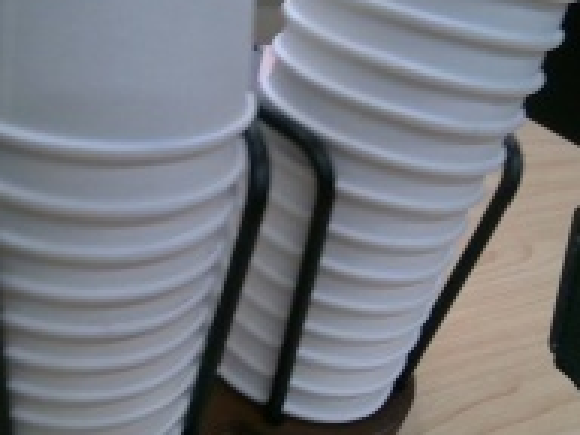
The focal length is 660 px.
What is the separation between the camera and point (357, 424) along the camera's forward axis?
0.269 metres

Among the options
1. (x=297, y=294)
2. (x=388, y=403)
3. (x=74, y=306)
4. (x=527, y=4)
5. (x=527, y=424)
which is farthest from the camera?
(x=527, y=424)

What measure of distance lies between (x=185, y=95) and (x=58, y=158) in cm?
3.2

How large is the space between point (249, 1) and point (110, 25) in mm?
42

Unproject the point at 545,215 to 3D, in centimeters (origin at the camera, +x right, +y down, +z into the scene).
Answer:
(18.5, -0.1, 51.1)

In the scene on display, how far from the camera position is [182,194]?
16.2cm

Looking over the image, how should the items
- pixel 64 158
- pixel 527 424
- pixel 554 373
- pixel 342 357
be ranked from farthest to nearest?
pixel 554 373
pixel 527 424
pixel 342 357
pixel 64 158

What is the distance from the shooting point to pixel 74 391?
0.597 ft

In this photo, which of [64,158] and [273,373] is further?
[273,373]

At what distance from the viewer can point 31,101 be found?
0.138m

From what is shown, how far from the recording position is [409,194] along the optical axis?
213 mm

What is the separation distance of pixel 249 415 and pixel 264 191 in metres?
0.109

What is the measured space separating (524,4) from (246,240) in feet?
0.329

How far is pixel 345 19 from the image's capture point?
196mm

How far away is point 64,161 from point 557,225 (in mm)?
432

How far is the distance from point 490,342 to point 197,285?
0.219 meters

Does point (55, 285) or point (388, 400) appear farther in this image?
point (388, 400)

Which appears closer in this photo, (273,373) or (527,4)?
(527,4)

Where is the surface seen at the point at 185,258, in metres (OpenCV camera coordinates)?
(-0.029, 0.011, 0.176)

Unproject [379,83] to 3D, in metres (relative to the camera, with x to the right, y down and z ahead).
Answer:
(0.025, -0.039, 0.197)

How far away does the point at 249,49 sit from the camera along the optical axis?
0.564 feet

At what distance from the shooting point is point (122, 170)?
0.149 meters

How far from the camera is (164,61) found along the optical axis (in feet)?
0.472
